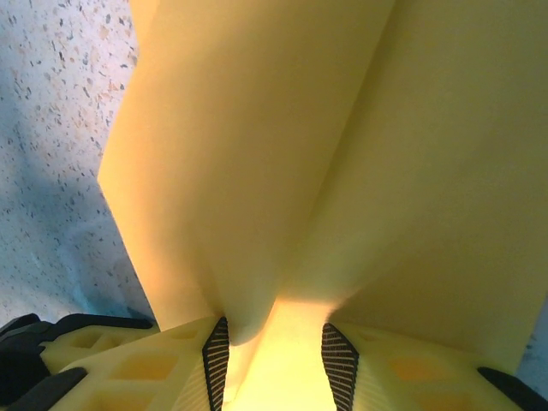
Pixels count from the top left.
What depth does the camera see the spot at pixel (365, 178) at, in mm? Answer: 67 mm.
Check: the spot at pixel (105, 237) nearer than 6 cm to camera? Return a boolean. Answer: False
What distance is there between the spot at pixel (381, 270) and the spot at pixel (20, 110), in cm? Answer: 15 cm.
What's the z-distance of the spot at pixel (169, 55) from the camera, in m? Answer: 0.08 m.
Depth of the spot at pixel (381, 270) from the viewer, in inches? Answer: 3 in.
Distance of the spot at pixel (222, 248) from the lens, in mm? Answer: 88 mm.
